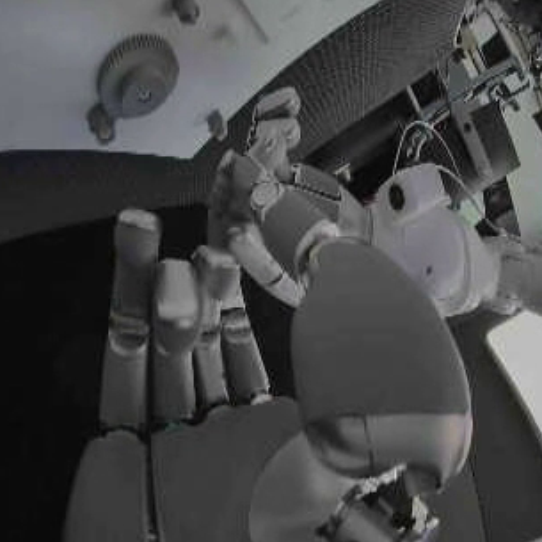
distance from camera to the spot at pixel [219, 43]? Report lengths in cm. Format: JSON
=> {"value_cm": 15.8}
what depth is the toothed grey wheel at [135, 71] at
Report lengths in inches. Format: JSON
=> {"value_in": 4.7}
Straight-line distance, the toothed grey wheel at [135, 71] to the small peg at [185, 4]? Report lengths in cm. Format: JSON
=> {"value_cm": 4.7}
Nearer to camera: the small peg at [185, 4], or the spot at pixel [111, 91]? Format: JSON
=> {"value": "small peg at [185, 4]"}
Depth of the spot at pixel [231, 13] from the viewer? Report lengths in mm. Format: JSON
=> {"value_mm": 135}
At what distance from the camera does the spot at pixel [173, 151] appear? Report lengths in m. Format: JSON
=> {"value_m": 0.268}
